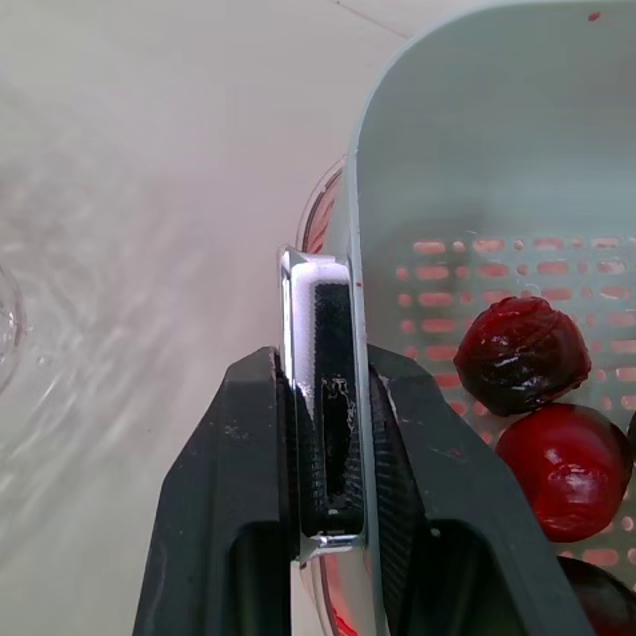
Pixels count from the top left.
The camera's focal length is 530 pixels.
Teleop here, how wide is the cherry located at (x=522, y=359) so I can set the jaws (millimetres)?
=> approximately 31 millimetres
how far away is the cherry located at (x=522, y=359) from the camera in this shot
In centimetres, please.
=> approximately 13.0 centimetres
